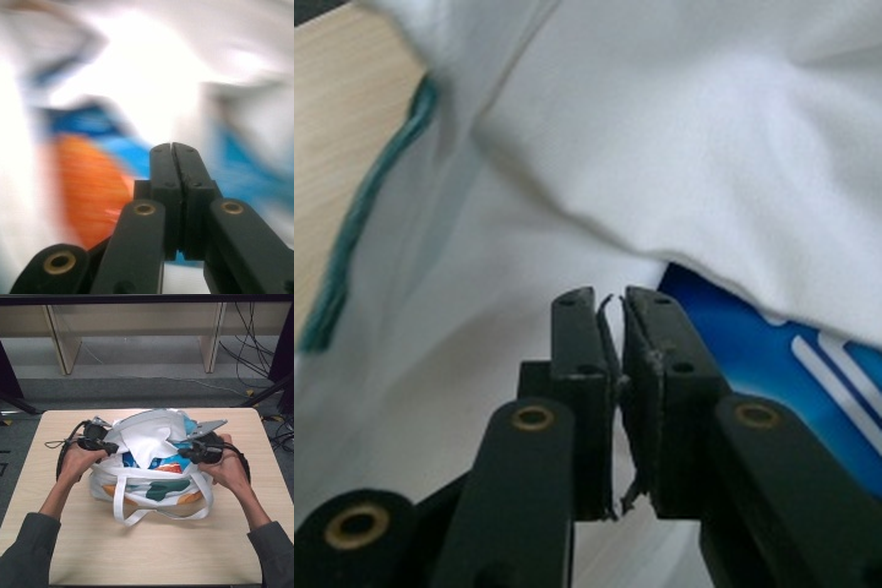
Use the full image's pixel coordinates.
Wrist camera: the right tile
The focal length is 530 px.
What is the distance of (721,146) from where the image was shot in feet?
0.542

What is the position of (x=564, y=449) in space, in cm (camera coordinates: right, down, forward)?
(-0.3, 1.8, 6.3)

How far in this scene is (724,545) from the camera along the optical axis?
0.066m

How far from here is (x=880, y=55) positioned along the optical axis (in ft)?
0.552

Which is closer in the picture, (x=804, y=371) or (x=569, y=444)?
(x=569, y=444)

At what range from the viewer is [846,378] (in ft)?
0.474

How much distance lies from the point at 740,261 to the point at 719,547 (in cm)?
10.0

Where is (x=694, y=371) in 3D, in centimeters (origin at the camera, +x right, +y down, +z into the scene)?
(1.5, 1.1, 7.6)

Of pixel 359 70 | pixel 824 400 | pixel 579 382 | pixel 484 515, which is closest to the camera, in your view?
pixel 484 515

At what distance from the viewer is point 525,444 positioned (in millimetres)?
64

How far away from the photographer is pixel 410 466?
6.93 inches

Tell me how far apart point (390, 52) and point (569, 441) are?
0.288 metres

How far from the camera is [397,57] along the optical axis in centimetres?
28.4

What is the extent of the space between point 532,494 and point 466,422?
0.420 feet

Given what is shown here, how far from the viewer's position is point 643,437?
0.081m

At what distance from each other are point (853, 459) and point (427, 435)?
0.129 meters

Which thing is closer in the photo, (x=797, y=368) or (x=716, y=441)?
(x=716, y=441)
